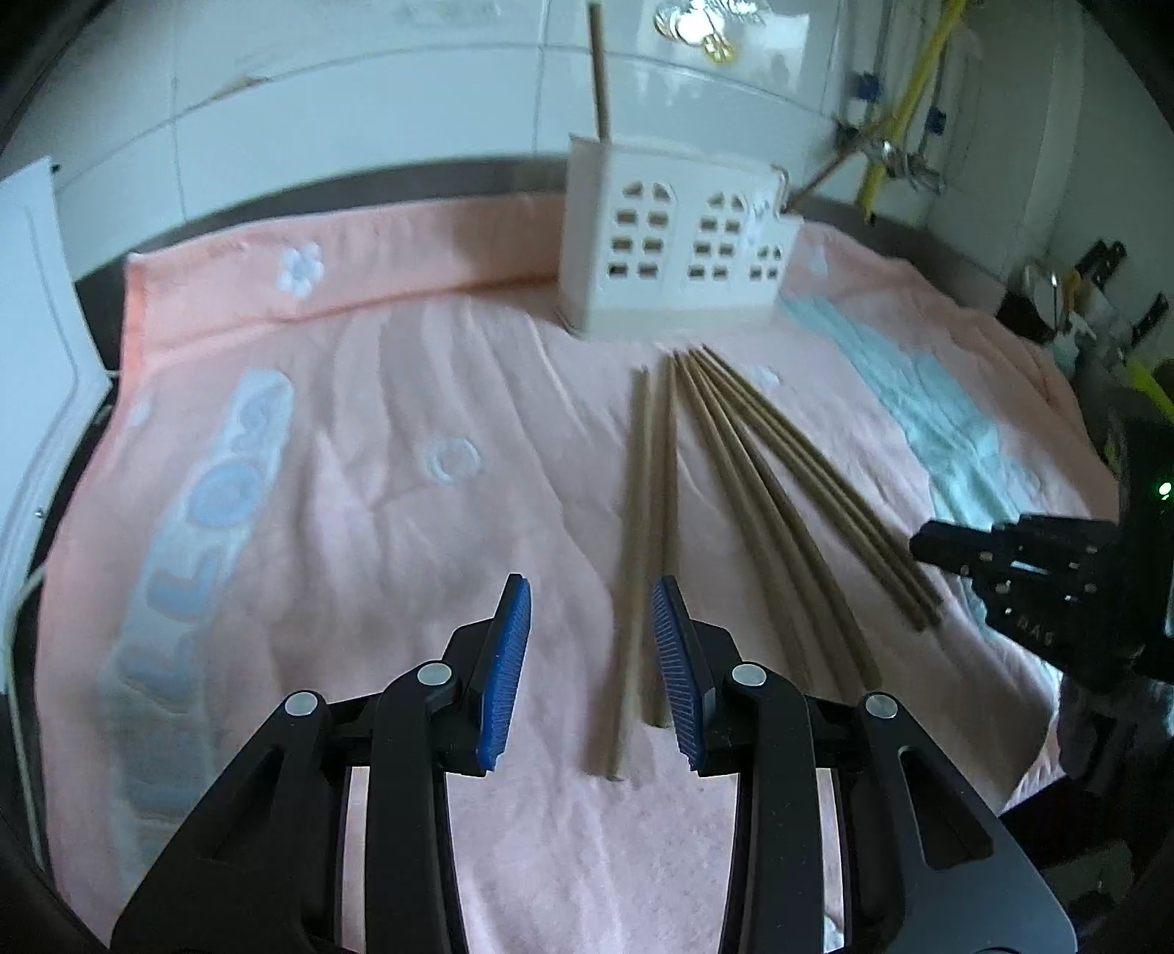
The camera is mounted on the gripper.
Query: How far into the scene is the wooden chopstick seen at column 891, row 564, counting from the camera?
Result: 19.8 centimetres
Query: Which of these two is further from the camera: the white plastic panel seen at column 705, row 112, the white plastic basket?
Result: the white plastic panel
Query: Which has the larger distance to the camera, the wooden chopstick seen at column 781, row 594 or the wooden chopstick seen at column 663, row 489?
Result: the wooden chopstick seen at column 663, row 489
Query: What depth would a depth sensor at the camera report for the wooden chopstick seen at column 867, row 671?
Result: 15.7 centimetres
